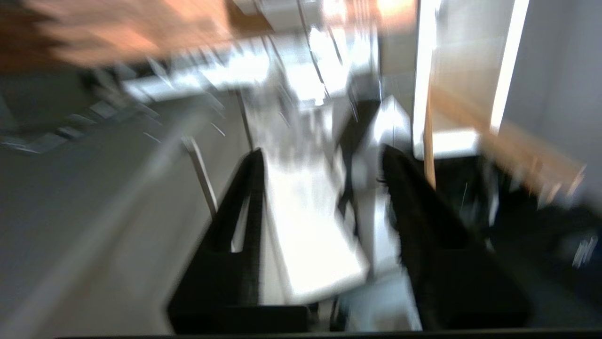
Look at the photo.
Need depth of pixel (36, 60) from the camera. Use a full sentence.
Answer: By my estimate, pixel (36, 60) is 10.7 in from the camera.
